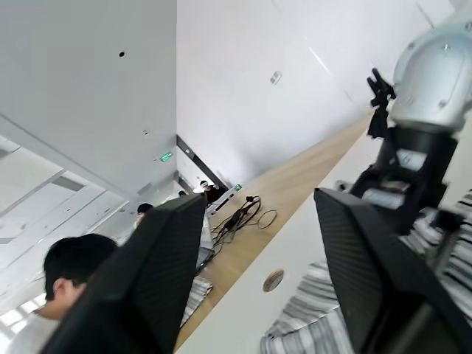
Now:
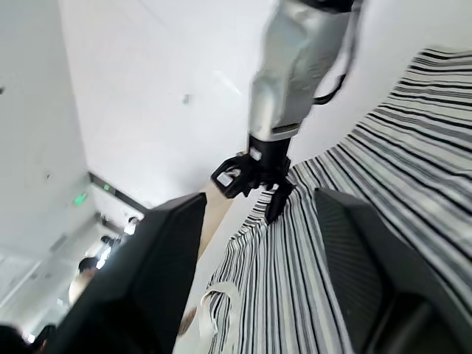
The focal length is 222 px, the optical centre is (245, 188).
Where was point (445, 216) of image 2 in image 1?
out of view
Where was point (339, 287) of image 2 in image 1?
on the gripper
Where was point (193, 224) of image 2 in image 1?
on the gripper
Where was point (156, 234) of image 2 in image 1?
on the gripper
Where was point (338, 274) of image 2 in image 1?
on the gripper
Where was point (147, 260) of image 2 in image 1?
on the gripper
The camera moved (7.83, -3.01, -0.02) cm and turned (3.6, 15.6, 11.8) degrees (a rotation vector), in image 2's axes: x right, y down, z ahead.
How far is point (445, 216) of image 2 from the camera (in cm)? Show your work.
Same point in image 1: out of view, so can't triangulate
Estimated depth ≈ 15.9 cm
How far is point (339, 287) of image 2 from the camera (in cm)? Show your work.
Same point in image 1: it moves with the camera, so can't triangulate
Estimated depth ≈ 7.9 cm
